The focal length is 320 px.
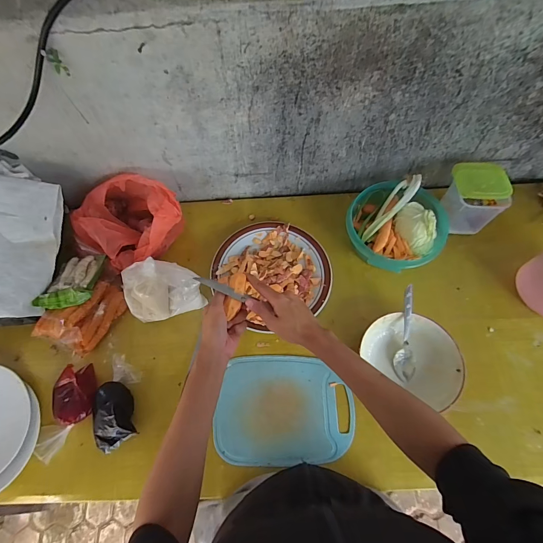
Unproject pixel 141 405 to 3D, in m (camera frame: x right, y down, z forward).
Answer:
(-0.241, 0.247, 0.562)

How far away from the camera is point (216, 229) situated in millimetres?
733

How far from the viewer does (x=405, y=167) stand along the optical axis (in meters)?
0.739

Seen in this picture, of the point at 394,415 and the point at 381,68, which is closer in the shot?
the point at 394,415

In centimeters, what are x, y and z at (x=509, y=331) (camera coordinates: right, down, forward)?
(46.5, 12.0, 64.1)

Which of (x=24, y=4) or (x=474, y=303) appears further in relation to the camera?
(x=474, y=303)

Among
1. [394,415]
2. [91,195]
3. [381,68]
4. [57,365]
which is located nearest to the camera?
[394,415]

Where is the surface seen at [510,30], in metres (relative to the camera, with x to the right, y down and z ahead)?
(0.347, -0.350, 0.492)

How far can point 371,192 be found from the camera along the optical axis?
706 millimetres

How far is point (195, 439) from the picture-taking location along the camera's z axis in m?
0.371

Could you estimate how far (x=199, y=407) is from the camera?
0.389m

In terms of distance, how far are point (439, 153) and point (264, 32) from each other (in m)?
0.457

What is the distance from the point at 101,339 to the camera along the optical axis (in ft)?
1.988

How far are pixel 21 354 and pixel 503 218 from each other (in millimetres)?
1137

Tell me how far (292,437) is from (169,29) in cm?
65.3

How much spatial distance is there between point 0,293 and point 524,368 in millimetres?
975

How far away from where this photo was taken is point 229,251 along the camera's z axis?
68.1 cm

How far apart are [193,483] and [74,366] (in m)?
0.364

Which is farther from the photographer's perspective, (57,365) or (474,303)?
(474,303)

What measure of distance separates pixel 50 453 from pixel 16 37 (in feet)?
2.081

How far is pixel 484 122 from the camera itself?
64.9 cm

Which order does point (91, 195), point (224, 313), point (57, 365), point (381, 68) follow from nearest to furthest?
point (224, 313), point (381, 68), point (57, 365), point (91, 195)

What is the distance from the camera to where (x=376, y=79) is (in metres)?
0.535
